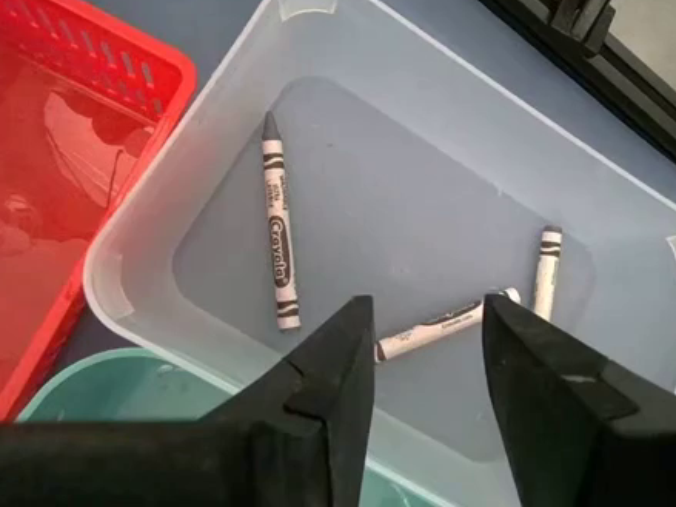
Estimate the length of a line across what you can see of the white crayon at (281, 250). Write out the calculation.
True span ≈ 8.9 cm
Edge pixels: (269, 113), (289, 331)
Span in pixels = √((289 − 269)² + (331 − 113)²) = 219 px
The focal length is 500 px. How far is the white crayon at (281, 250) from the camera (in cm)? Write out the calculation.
Distance from the camera = focal length × true span ÷ span in pixels = 500 × 8.9 ÷ 219 = 20.3 cm
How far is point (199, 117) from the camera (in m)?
0.15
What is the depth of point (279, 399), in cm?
6.0
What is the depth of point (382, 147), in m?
0.22
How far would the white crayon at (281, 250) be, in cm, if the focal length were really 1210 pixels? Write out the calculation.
Distance from the camera = focal length × true span ÷ span in pixels = 1210 × 8.9 ÷ 219 = 49.2 cm
